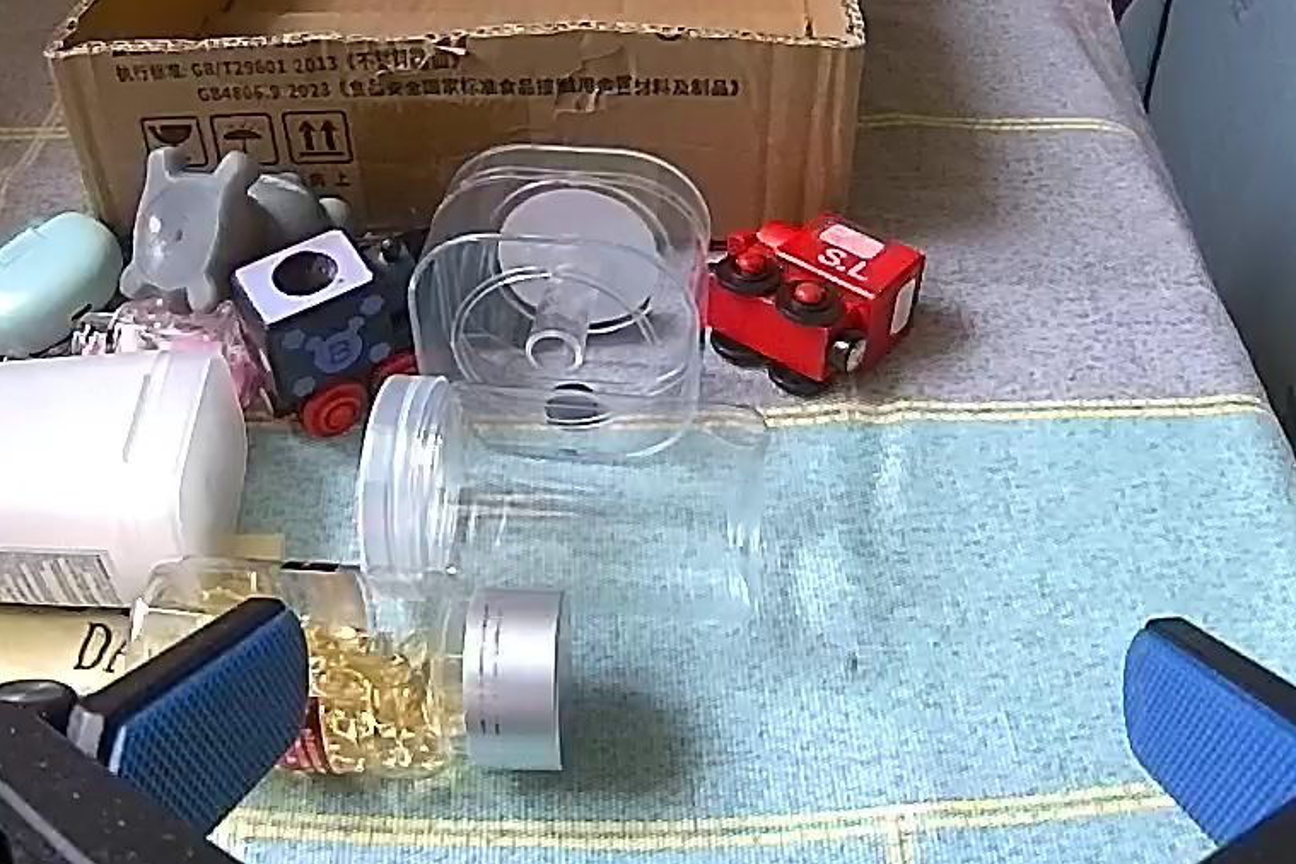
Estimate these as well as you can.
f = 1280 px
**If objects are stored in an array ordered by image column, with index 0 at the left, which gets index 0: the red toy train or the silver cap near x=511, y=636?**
the silver cap

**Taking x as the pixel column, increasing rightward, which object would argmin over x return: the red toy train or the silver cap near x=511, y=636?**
the silver cap

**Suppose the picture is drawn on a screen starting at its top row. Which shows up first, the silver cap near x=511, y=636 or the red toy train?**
the red toy train

